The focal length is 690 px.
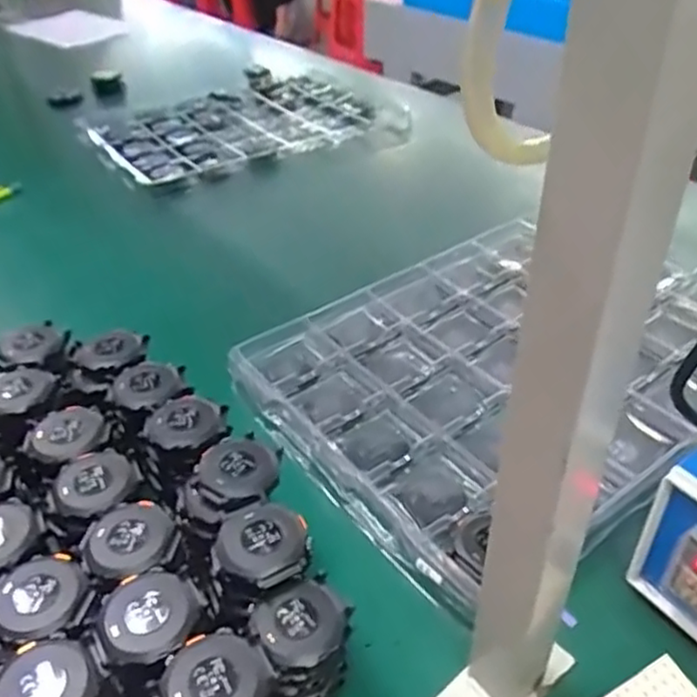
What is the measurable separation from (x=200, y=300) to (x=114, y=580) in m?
0.962

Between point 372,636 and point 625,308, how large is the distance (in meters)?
0.273

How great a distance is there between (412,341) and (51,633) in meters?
0.377

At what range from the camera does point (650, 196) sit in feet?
0.633

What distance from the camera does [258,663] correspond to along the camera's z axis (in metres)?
0.321

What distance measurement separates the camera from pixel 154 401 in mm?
470

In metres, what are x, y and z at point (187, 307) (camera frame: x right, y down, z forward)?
(-0.301, -0.078, 1.293)

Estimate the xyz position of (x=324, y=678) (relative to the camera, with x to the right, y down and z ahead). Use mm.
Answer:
(-12, 170, 355)

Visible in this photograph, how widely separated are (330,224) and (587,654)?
35.99 inches

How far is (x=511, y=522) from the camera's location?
0.287 m

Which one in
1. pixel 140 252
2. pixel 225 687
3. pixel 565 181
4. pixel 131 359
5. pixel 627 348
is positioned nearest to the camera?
pixel 565 181

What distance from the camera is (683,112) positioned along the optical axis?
18.2cm

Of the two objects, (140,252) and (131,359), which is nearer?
(131,359)

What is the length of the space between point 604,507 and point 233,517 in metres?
0.242

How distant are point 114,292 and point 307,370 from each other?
767 millimetres

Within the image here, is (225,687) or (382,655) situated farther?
(382,655)

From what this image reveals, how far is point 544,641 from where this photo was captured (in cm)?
36.5

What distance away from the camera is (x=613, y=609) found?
1.370 feet

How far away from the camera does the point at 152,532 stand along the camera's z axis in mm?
387

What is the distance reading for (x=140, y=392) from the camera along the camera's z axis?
477 millimetres

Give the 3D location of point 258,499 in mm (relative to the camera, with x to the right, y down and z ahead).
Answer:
(-53, 88, 402)

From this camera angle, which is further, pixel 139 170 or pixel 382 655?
pixel 139 170

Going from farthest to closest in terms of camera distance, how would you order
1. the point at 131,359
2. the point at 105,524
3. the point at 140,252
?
the point at 140,252, the point at 131,359, the point at 105,524
